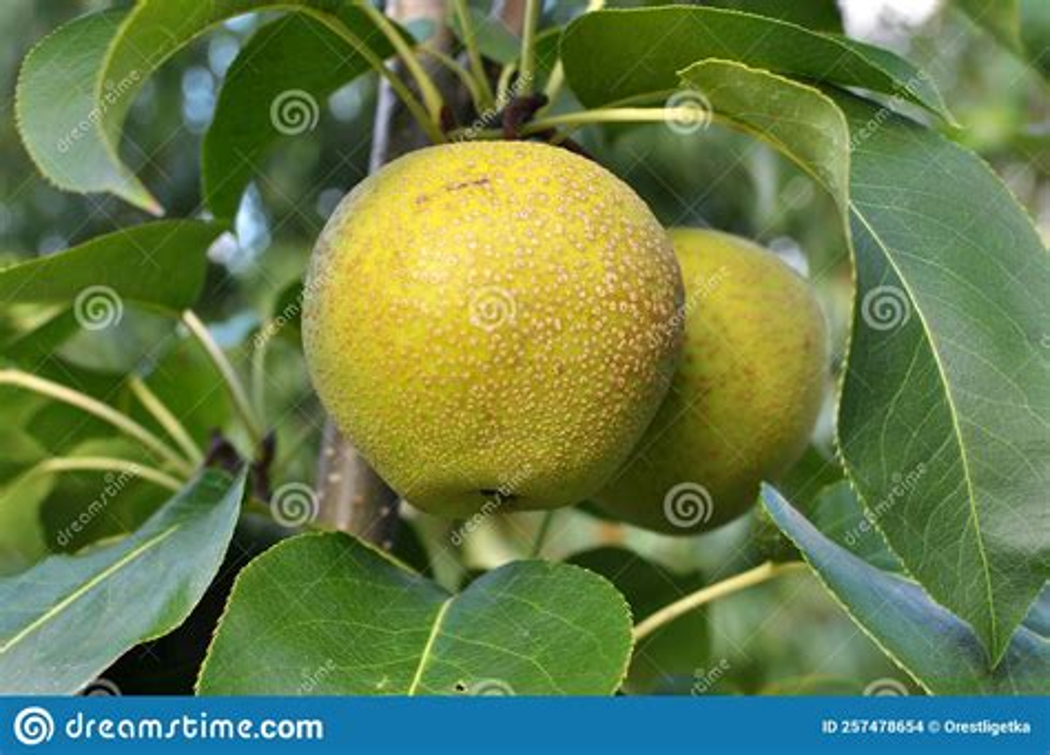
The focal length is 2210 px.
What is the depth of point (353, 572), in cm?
43.9
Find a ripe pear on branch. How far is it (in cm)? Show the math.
Location: (495, 324)
Opposite edges: (304, 311), (676, 337)
Size in the image = √((676 − 304)² + (337 − 311)²) = 373 px
Real size ≈ 7.0 cm
Distance = focal length × real size / size in the image = 2210 × 7.0 / 373 = 41.5 cm
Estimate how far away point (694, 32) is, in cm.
43.1
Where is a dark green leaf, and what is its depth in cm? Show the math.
Location: (413, 627)
Opposite edges: (222, 623), (630, 636)
Size in the image = √((630 − 222)² + (636 − 623)²) = 408 px
Real size ≈ 7.7 cm
Distance = focal length × real size / size in the image = 2210 × 7.7 / 408 = 41.7 cm
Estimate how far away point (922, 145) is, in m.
0.445
